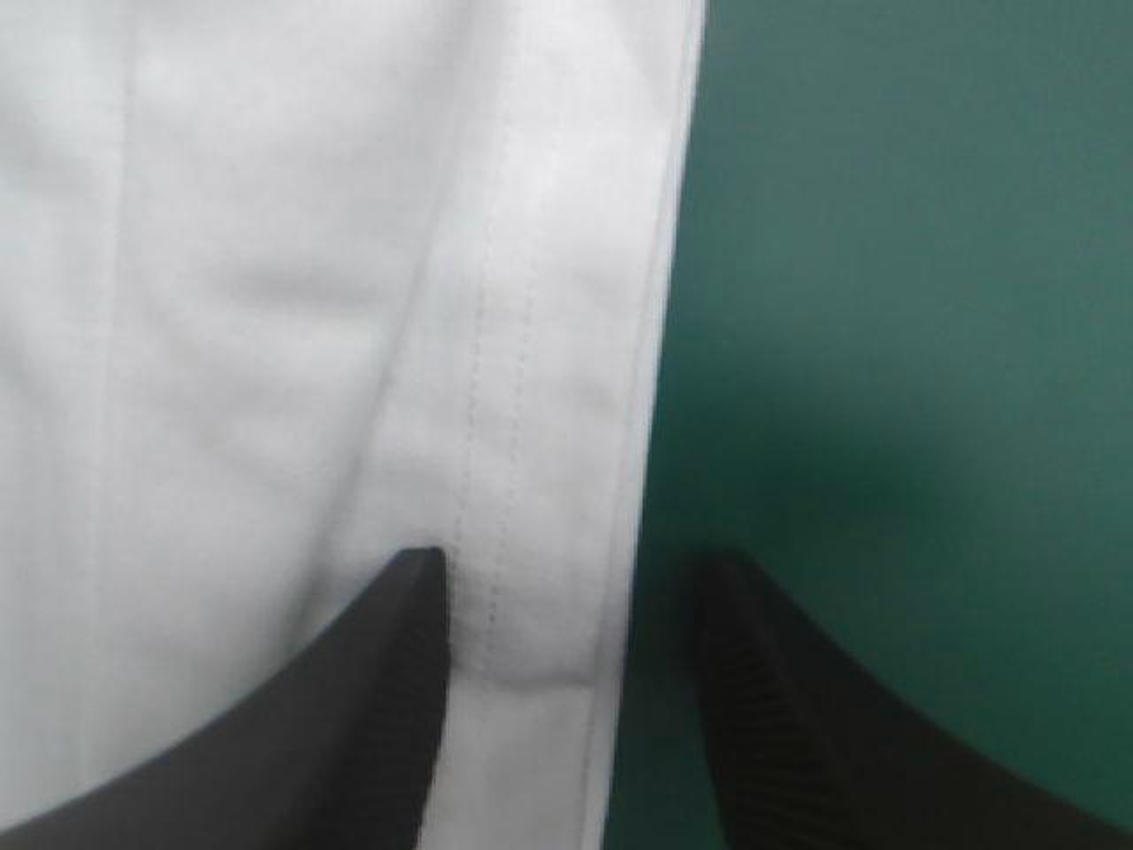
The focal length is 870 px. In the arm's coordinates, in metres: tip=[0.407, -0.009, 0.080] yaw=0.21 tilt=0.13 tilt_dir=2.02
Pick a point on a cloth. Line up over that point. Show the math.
Cloth: at (337, 248)
Spot straight below the gripper: (574, 602)
Error right in the image ≈ -0.031 m
Error up in the image ≈ 0.050 m
Image right, in the arm's axes = (cos(yaw), sin(yaw)) = (cos(0.21), sin(0.21)) = (0.978, 0.208)
Image up, in the arm's axes = (-sin(yaw), cos(yaw)) = (-0.208, 0.978)
Move = error right × image right + error up × image up = -0.031 × (0.978, 0.208) + 0.050 × (-0.208, 0.978) = (-0.041, 0.042) m
New position = tip + move = (0.407, -0.009) + (-0.041, 0.042) = (0.366, 0.033) m
Distance to move = √((-0.041)² + 0.042²) = 0.059 m
Already lined up (within 0.02 m)? 0.059 ≥ 0.02, so no
